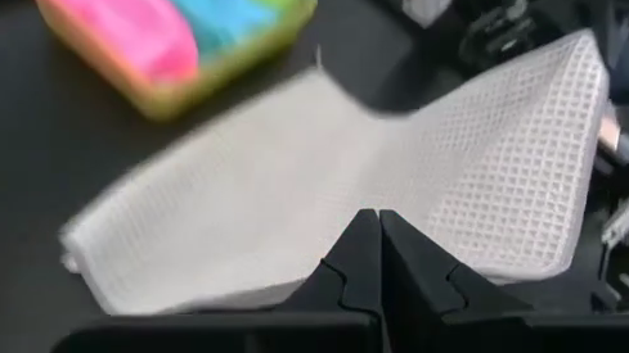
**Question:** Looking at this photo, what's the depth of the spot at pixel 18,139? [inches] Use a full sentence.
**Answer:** The range from the camera to the spot at pixel 18,139 is 14.7 in.

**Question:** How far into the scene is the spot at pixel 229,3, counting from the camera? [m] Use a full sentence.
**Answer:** The distance between the lens and the spot at pixel 229,3 is 0.466 m.

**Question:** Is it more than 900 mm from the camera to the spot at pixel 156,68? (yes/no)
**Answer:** No

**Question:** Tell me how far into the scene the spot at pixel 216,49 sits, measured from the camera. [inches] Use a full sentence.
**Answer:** In this image, the depth of the spot at pixel 216,49 is roughly 16.9 in.

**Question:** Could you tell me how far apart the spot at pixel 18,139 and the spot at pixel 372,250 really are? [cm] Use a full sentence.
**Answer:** The straight-line distance between the spot at pixel 18,139 and the spot at pixel 372,250 is 39.9 cm.

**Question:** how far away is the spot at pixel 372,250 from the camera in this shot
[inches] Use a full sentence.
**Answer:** Measured from the camera, the spot at pixel 372,250 is 3.2 in away.

